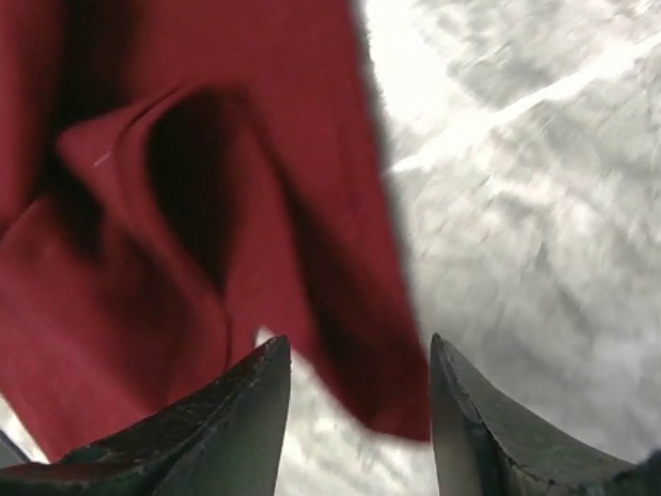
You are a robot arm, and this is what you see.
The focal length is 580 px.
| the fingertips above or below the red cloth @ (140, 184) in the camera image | below |
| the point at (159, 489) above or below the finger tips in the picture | below |
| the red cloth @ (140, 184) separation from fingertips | 7 cm |
